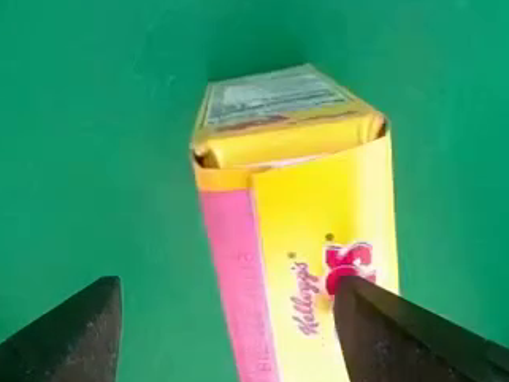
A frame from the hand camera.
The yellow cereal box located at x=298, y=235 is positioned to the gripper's right.
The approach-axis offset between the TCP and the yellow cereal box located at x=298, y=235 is 0.8 cm.
